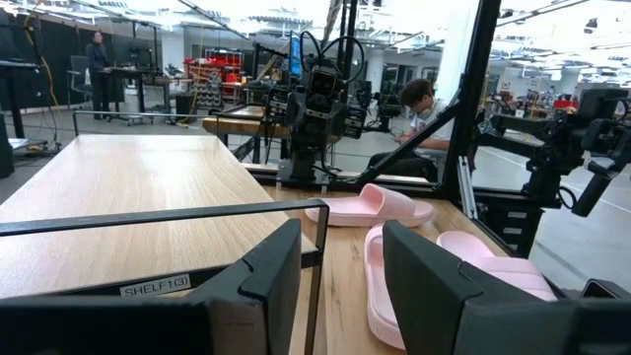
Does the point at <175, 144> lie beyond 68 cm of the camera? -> No
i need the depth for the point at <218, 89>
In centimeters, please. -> 497.6
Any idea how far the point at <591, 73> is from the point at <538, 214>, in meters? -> 4.920
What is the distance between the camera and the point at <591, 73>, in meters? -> 4.262
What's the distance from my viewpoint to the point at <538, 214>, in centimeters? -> 79.1
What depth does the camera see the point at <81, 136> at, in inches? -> 18.3
